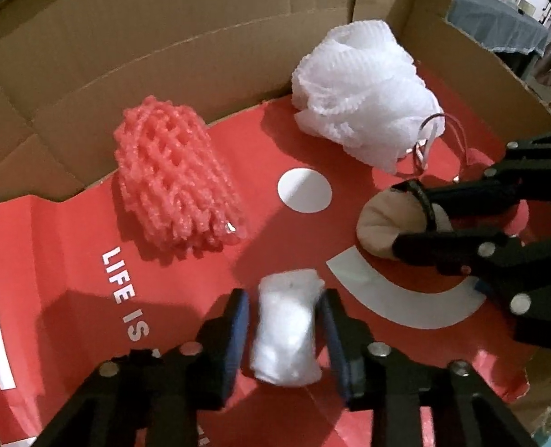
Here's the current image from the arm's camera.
**If you stretched a string from the spot at pixel x=154, y=110 straight to the spot at pixel x=468, y=154, how long would it be?
A: 17 centimetres
B: 34 centimetres**
A

**Work out whether the spot at pixel x=123, y=191 or the spot at pixel x=468, y=154 is the more distant one.
A: the spot at pixel x=468, y=154
B: the spot at pixel x=123, y=191**
A

**Estimate depth: the spot at pixel x=154, y=110.
A: 4 centimetres
B: 11 centimetres
C: 5 centimetres
D: 8 centimetres**
B

**Does the spot at pixel x=422, y=217 lie beyond 5 centimetres of the camera?
A: Yes
B: No**
A

**What's the length of the vector from the spot at pixel x=153, y=308 to the spot at pixel x=139, y=60?
A: 13 centimetres
B: 22 centimetres
C: 37 centimetres
D: 8 centimetres**
A

